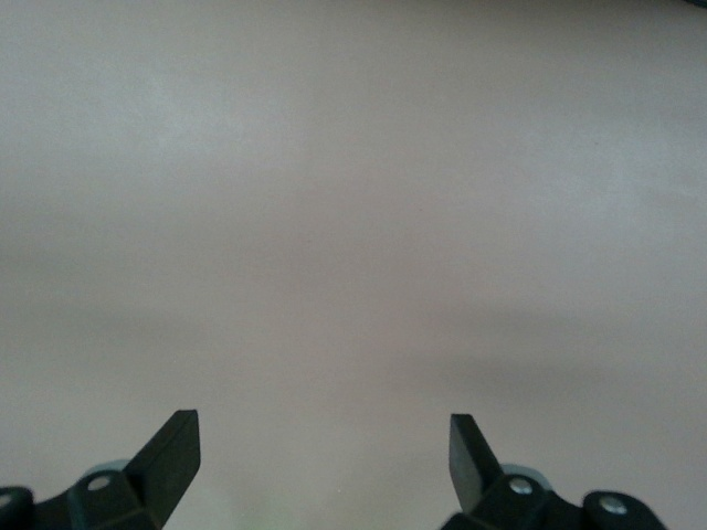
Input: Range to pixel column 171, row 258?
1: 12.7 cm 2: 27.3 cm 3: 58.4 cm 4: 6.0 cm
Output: 3
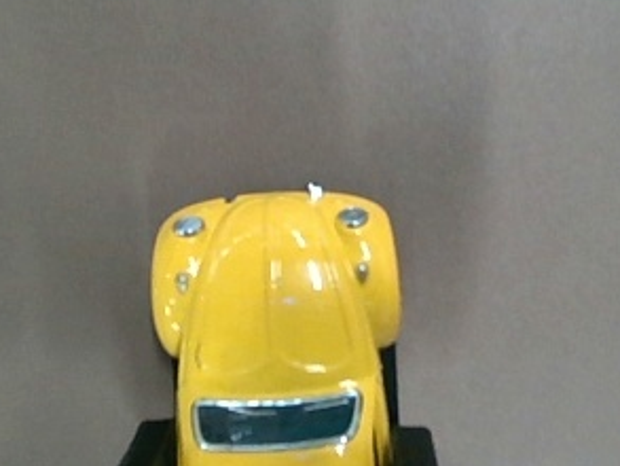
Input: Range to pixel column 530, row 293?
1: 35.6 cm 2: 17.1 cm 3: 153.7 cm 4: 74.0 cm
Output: 2
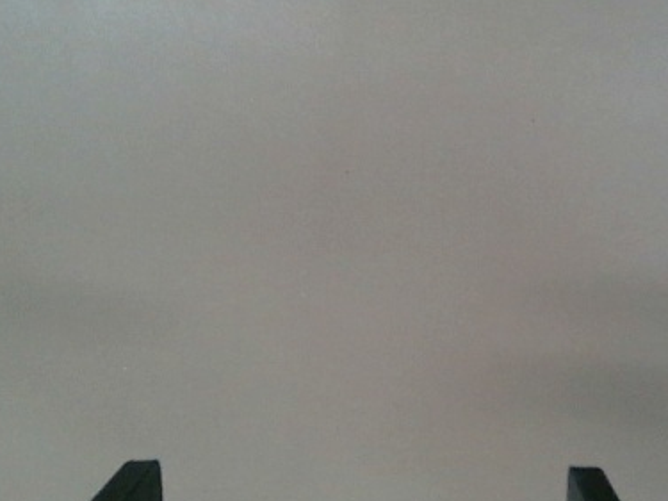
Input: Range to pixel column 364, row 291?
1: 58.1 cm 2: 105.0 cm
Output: 1
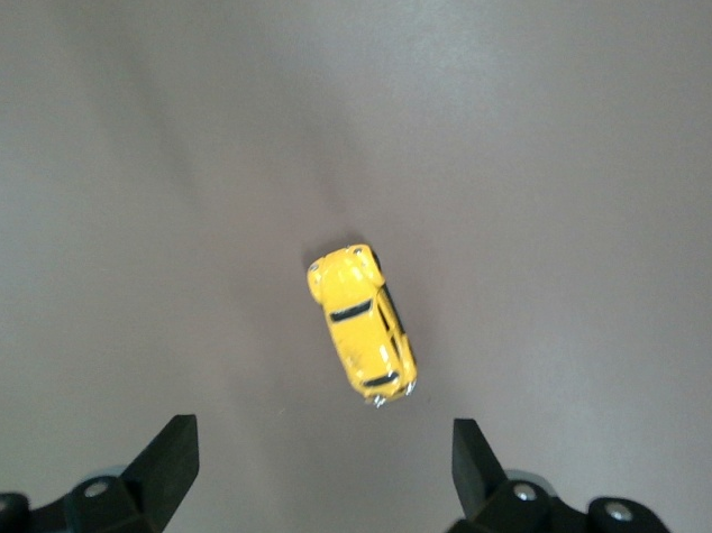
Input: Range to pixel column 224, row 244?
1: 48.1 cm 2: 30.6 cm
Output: 2
